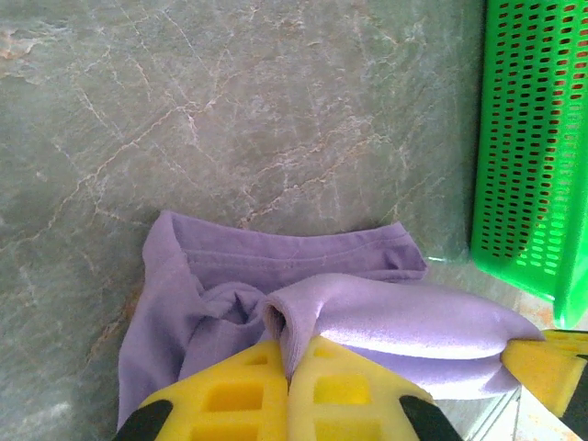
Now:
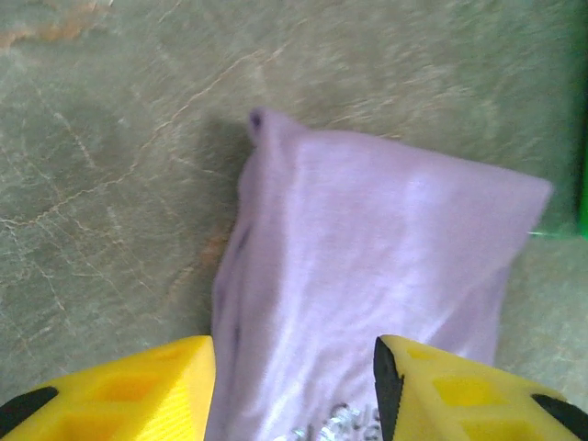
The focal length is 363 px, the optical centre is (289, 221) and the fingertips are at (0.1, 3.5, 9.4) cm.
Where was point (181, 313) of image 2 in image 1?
[104, 371]
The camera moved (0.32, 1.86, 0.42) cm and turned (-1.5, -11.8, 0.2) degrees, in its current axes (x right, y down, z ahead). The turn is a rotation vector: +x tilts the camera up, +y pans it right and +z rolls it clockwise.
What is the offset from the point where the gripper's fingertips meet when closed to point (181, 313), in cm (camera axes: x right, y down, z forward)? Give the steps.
Same point in image 1: (104, 371)
Lens distortion: small
Without the rotation = (104, 371) rotated by (1.5, 11.8, -0.2) degrees = (192, 350)
Parallax in y = 350 - 313 = 37 px
Pixels from centre = 350 - 221 = 129 px
Depth = (focal length * move down - pixels from centre * move ahead) / parallax = (363 * 1.86 - 129 * 0.42) / 37 = (675.18 - 54.18) / 37 = 621 / 37 = 16.8 cm
Right of the camera = (x - centre x) * depth / focal length = (181 - 289) * 16.8 / 363 = -5.0 cm
Down from the camera = (y - centre y) * depth / focal length = (313 - 221) * 16.8 / 363 = 4.3 cm
From the fingertips = (right, down, depth) - fingertips = (-5.0, 4.3, 16.8) - (0.1, 3.5, 9.4) = (-5.1, 0.8, 7.4) cm
Between the fingers? no
